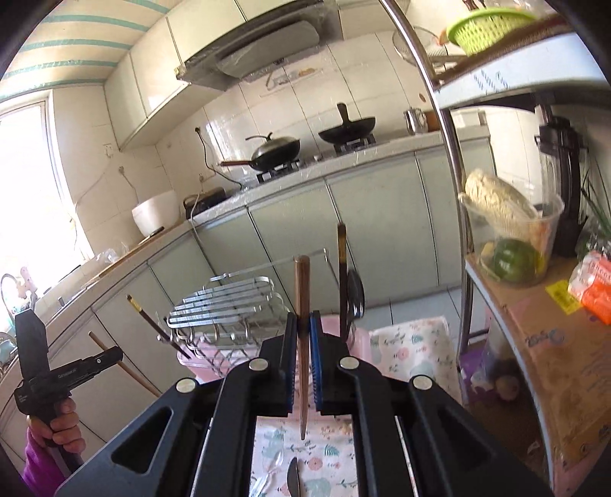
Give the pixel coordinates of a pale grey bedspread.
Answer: I can't see the pale grey bedspread here.
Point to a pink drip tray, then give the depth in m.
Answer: column 199, row 363, 0.301 metres
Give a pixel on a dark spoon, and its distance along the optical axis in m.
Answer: column 356, row 294, 0.202 metres
